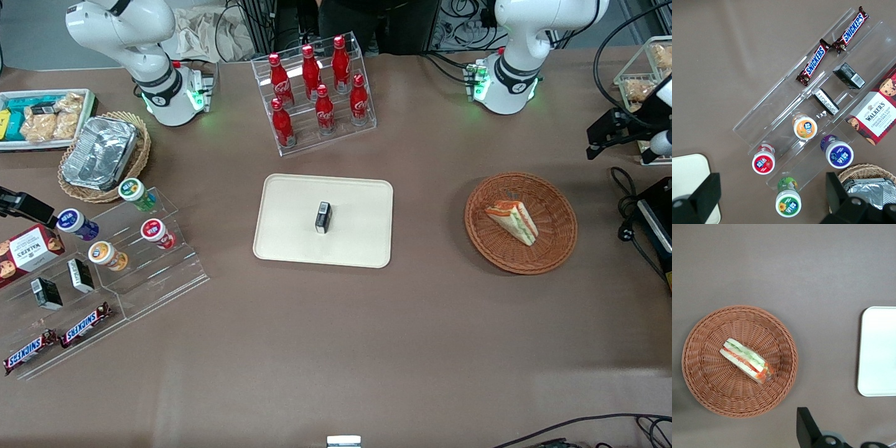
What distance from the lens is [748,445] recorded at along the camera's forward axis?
63.7 cm

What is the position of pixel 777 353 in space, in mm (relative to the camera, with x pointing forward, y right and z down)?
(607, -19, 49)

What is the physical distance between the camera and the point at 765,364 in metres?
0.49

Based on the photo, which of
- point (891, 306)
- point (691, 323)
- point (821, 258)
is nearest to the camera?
point (691, 323)

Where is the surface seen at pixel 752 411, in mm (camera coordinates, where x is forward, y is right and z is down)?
(568, -83, 200)

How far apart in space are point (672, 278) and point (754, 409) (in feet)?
1.34

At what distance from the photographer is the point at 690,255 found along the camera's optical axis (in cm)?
54.8

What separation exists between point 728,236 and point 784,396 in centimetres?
44.4

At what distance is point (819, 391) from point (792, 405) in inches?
3.49

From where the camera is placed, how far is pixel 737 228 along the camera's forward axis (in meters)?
0.56

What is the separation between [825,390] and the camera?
66.0cm

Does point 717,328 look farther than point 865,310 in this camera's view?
No

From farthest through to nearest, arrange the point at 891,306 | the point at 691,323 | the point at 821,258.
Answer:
the point at 891,306
the point at 821,258
the point at 691,323

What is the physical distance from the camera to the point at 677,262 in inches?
21.42

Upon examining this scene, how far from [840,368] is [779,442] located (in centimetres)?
28.6

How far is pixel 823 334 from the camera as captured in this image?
0.64 m

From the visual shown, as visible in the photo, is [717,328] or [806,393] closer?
[717,328]

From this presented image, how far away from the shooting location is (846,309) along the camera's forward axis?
643 mm

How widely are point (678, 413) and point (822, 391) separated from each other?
0.42 meters

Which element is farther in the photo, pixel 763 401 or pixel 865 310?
pixel 865 310

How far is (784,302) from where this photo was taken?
23.93 inches

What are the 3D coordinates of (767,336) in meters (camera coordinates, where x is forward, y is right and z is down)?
(0.596, -0.046, 0.001)

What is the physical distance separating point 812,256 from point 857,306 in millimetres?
191
